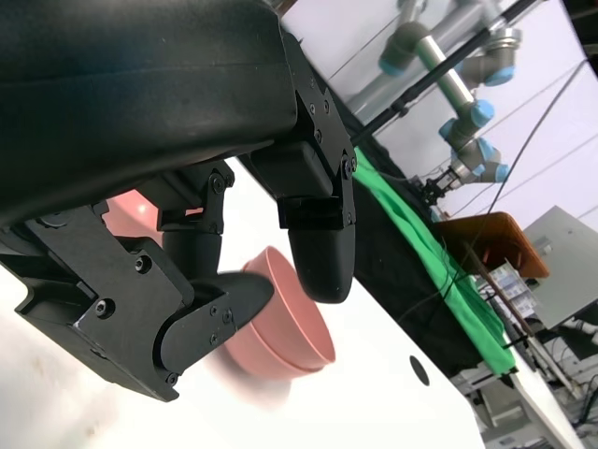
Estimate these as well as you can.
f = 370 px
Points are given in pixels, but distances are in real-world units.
the spot at (399, 265) distance from the spot at (445, 320) = 22.7cm
the spot at (367, 72)/the spot at (101, 328) farther from lens = the spot at (367, 72)
the spot at (45, 364) observed depth = 20.9cm
the spot at (160, 417) depth = 23.9cm
range to the spot at (569, 336) = 248.7cm
